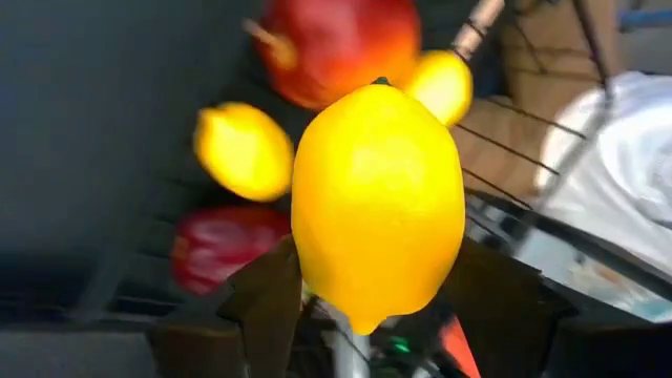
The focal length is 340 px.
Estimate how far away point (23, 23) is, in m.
0.155
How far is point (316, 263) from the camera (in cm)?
9.1
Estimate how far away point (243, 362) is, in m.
0.060
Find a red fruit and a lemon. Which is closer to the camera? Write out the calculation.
Red fruit: pixel (227, 235), depth ~ 22.2 cm
Lemon: pixel (379, 190), depth ~ 8.2 cm
Comparison: 8.2 < 22.2
Closer to the camera: lemon
